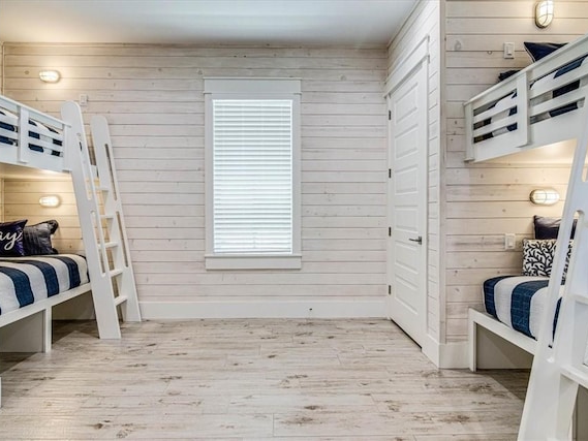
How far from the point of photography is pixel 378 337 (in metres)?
3.57

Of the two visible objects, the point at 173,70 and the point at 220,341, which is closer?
the point at 220,341

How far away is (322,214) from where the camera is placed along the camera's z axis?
167 inches

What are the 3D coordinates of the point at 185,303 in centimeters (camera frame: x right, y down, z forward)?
(-106, 81, 418)

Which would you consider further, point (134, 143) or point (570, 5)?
point (134, 143)

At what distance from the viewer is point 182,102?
13.7 feet

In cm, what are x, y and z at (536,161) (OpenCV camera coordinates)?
(156, -38, 279)

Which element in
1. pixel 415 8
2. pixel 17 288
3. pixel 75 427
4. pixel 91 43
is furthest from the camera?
pixel 91 43

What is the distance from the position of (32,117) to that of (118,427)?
2.25m

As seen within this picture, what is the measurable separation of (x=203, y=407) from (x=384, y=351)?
149 cm

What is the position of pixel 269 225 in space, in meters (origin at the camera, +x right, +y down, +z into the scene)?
(-0.24, 0.05, 4.22)

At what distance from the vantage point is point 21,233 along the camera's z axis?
3.71m

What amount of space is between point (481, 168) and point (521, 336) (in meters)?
1.10

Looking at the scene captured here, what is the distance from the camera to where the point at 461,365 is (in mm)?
2873

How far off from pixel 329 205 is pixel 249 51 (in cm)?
169

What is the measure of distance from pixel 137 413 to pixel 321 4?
3.14 metres

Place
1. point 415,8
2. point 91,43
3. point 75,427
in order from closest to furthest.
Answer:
point 75,427 < point 415,8 < point 91,43

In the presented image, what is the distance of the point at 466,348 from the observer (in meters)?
2.87

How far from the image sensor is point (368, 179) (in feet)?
13.9

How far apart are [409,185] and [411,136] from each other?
0.40m

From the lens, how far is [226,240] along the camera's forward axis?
420 cm

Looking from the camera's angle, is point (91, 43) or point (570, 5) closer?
point (570, 5)

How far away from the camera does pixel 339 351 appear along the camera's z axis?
10.4ft
